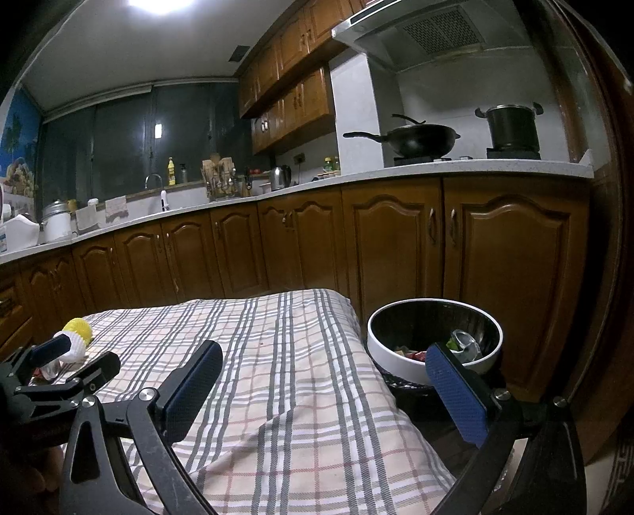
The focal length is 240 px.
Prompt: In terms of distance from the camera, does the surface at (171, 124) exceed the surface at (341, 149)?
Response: yes

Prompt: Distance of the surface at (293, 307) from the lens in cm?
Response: The surface at (293, 307) sits about 45.9cm away.

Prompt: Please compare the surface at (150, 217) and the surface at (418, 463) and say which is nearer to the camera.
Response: The surface at (418, 463) is closer.

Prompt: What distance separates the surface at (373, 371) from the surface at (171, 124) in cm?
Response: About 239.7cm.

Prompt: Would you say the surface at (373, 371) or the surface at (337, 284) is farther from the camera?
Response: Probably the surface at (337, 284).

